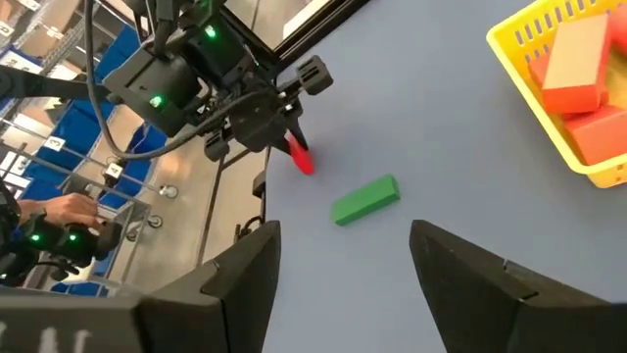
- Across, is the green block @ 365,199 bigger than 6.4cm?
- No.
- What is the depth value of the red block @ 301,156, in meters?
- 0.429m.
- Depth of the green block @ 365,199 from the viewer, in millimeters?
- 326mm.
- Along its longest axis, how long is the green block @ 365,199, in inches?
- 3.1in.
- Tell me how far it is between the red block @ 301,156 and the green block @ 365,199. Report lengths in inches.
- 5.3in.
